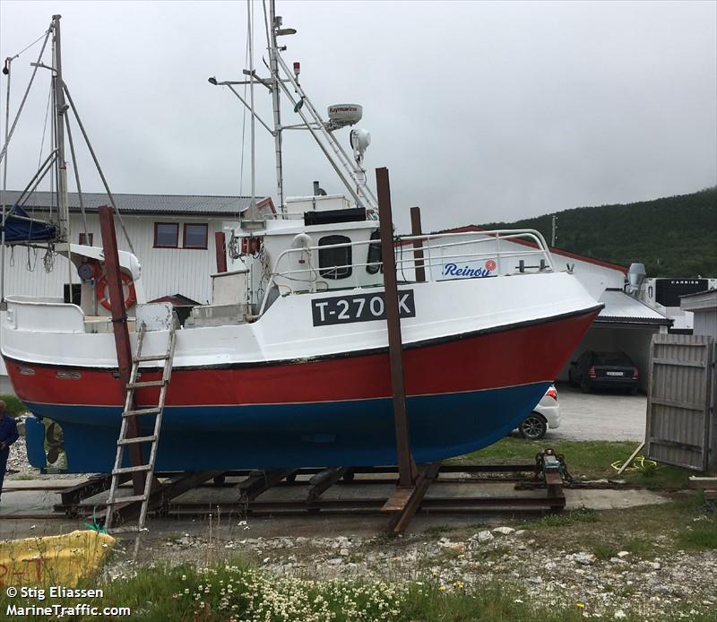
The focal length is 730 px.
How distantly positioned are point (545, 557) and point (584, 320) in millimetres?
3103

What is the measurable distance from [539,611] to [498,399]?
3904 mm

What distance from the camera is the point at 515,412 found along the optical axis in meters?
8.55

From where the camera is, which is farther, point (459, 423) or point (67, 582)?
point (459, 423)

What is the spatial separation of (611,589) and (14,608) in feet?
13.4

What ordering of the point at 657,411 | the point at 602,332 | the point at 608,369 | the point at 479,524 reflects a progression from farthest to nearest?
the point at 602,332, the point at 608,369, the point at 657,411, the point at 479,524

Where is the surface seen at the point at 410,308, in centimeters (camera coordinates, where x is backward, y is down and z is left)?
(-822, -3, -59)

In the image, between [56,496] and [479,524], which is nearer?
[479,524]

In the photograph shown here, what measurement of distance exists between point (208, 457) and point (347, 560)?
3.30m

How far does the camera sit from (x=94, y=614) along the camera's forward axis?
439 centimetres

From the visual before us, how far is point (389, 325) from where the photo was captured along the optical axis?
774 centimetres

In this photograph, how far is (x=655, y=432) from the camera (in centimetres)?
920

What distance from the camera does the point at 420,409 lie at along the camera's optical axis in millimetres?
8219

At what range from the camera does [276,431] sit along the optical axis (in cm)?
880

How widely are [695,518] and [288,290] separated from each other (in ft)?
16.9

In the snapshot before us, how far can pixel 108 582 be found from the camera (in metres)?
5.02

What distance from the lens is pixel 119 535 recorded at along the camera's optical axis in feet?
26.2

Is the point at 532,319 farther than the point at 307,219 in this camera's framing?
No

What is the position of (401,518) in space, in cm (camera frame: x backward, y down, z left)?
(-734, 210, -44)

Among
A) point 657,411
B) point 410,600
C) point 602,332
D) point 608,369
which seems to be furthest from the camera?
point 602,332

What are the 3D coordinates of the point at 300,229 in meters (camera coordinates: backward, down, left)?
(-9.45, -1.05, 0.75)

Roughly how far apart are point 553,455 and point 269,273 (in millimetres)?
4264

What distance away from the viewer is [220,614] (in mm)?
4453
